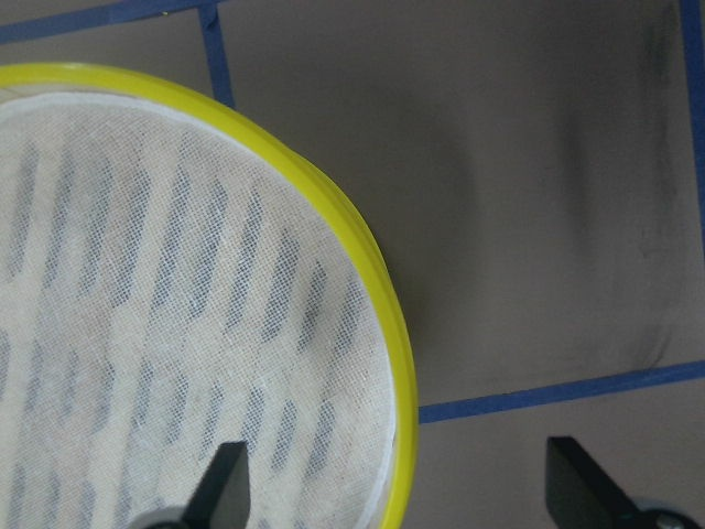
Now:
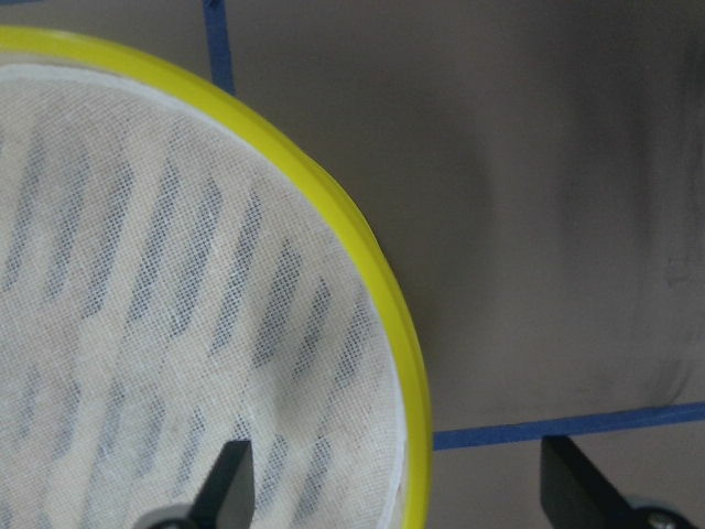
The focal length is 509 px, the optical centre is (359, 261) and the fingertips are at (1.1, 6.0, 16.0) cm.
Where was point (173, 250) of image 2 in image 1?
[188, 244]
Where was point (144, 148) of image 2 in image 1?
[158, 157]
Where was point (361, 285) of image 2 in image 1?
[352, 266]
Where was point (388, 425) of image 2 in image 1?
[383, 386]
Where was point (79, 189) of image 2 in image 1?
[105, 195]
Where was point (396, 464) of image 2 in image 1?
[391, 419]
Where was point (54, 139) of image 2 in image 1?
[81, 154]
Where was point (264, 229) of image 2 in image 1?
[265, 221]
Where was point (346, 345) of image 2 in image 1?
[342, 318]
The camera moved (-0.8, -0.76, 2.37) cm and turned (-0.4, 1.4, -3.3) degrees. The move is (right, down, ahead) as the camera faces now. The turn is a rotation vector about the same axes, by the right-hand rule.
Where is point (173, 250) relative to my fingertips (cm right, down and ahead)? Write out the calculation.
Match in image 1: (188, 244)
Lens distortion: small
With the camera's turn undone = (188, 244) rotated by (0.4, -1.4, 3.3) degrees = (175, 230)
Parallax in y = 230 - 250 = -20 px
Pixels from centre = 230 - 261 = -31 px
Depth = (focal length × move down - pixels from centre × move ahead) / parallax = (509 × (-0.76) - (-31) × 2.37) / (-20) = (-386.84 - (-73.47)) / (-20) = -313.37 / (-20) = 15.7 cm
Right of the camera = (x - centre x) × depth / focal length = (173 - 359) × 15.7 / 509 = -5.7 cm
Down from the camera = (y - centre y) × depth / focal length = (250 - 261) × 15.7 / 509 = -0.3 cm
Offset = (right, down, depth) - fingertips = (-5.7, -0.3, 15.7) - (1.1, 6.0, 16.0) = (-6.8, -6.3, -0.3) cm
Between the fingers? no
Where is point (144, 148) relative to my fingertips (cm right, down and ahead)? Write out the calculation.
Match in image 1: (158, 157)
Lens distortion: small
With the camera's turn undone = (158, 157) rotated by (0.4, -1.4, 3.3) degrees = (150, 140)
Parallax in y = 140 - 148 = -8 px, too small to triangulate
Depth by eye ≈ 15.8 cm
Right of the camera = (x - centre x) × depth / focal length = (144 - 359) × 15.8 / 509 = -6.7 cm
Down from the camera = (y - centre y) × depth / focal length = (148 - 261) × 15.8 / 509 = -3.5 cm
Offset = (right, down, depth) - fingertips = (-6.7, -3.5, 15.8) - (1.1, 6.0, 16.0) = (-7.8, -9.5, -0.2) cm
Between the fingers? no
